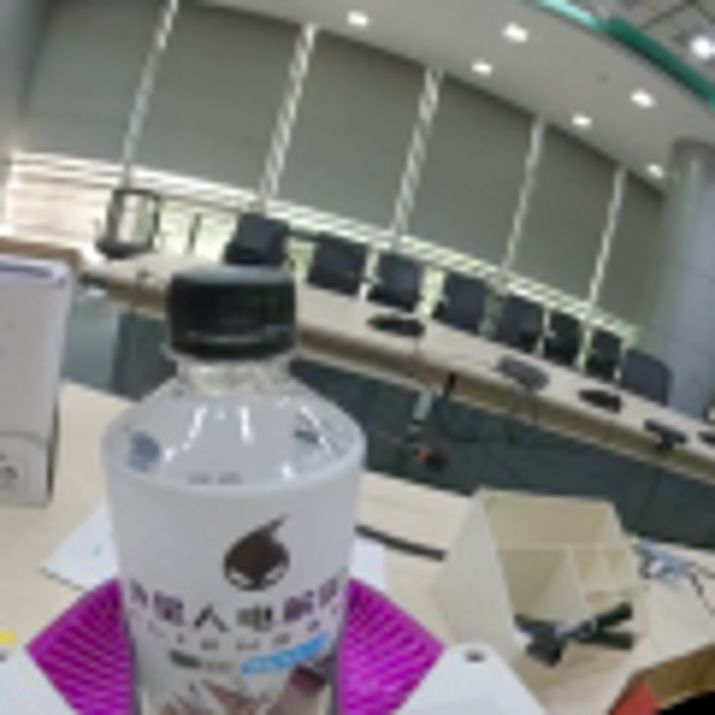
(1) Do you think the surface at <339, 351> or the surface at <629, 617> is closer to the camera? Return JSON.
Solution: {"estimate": "surface at <629, 617>"}
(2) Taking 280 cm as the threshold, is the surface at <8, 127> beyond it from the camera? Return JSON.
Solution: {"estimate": true}
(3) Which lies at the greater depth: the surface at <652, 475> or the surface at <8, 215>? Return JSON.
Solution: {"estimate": "surface at <8, 215>"}
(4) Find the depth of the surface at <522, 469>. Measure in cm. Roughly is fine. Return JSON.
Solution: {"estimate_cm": 189}
